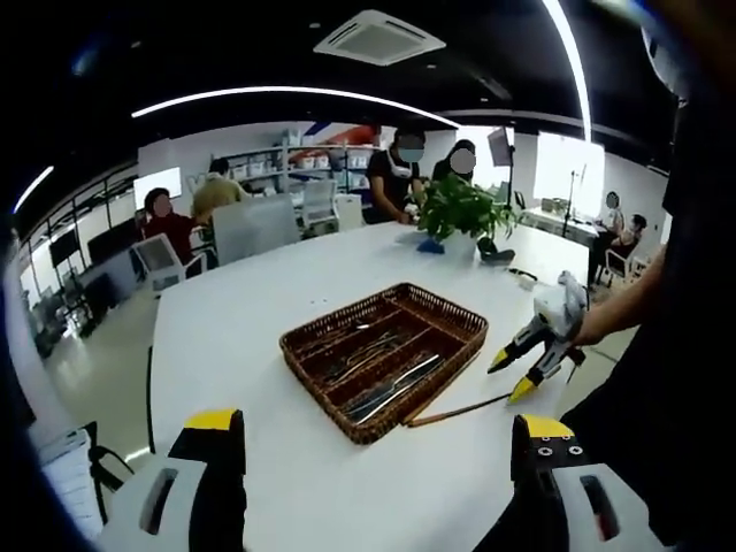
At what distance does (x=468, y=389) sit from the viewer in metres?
0.378

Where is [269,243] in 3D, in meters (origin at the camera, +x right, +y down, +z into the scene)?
(-0.590, -0.282, 1.175)

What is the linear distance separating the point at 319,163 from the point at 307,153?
0.316m

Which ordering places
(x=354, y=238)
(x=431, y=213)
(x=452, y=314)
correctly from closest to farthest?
(x=452, y=314) → (x=431, y=213) → (x=354, y=238)

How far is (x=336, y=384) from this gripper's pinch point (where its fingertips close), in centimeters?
28.2

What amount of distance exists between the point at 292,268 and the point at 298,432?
594 mm

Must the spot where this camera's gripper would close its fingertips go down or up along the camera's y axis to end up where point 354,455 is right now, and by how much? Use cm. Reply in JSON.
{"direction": "down", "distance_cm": 16.7}

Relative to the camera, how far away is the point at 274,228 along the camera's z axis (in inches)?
46.45

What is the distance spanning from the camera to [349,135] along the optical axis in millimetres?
4283

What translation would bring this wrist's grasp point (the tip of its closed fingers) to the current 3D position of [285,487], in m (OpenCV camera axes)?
(-0.120, 0.196, 0.098)

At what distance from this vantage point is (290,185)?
392.2 centimetres

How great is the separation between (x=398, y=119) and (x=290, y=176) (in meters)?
2.935

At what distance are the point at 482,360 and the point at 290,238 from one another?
1159 mm

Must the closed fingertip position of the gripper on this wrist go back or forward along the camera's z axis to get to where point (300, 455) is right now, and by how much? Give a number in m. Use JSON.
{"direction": "forward", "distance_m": 0.142}

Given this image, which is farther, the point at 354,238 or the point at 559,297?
the point at 354,238

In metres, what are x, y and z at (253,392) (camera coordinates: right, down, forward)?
(-0.214, 0.163, 0.346)

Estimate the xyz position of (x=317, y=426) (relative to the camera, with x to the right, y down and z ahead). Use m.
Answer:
(-0.092, 0.191, 0.312)

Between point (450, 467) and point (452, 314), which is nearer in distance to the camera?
point (450, 467)

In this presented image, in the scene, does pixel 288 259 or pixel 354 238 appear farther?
pixel 354 238

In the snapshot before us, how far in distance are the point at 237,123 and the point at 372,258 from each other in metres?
4.535

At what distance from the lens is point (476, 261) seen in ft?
2.884

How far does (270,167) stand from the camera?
3.639 metres

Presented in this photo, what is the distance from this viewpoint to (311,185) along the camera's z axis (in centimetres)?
266.9

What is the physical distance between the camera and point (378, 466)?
0.869ft

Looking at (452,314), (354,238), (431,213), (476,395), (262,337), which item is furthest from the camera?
(354,238)

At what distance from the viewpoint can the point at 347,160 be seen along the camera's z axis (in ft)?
14.106

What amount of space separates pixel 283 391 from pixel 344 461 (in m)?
0.158
